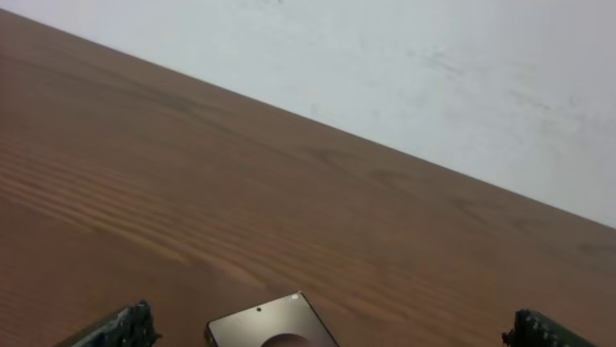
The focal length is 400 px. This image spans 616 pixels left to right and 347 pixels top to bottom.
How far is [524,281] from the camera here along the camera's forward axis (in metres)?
0.423

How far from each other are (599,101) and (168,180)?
22.92 inches

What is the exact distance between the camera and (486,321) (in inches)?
13.90

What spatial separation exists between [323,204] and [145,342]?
34.6cm

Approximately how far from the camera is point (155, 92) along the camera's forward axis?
0.539m

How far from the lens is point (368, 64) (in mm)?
567

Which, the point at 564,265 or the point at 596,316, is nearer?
the point at 596,316

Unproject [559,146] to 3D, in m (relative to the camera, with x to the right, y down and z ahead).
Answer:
(0.385, -0.042, 0.586)

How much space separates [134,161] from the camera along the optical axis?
1.332ft

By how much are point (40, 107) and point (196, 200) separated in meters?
0.201

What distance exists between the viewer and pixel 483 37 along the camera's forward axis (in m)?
0.530

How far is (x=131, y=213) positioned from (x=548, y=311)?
0.410 m

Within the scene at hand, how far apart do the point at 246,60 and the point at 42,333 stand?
1.430ft

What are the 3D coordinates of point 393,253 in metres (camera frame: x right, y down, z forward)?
(0.087, 0.080, 0.401)

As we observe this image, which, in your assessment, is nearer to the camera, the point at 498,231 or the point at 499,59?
the point at 498,231

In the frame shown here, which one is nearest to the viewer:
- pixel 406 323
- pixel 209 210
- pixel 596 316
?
pixel 406 323

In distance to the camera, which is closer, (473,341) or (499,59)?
(473,341)

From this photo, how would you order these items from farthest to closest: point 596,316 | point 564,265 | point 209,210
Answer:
point 564,265 → point 596,316 → point 209,210

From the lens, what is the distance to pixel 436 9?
0.522m

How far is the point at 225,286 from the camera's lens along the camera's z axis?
30.6 cm

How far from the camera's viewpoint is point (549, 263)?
0.471 meters

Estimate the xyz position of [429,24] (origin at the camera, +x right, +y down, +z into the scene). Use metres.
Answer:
(0.162, -0.198, 0.531)

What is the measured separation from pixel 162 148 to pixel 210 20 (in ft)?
0.743
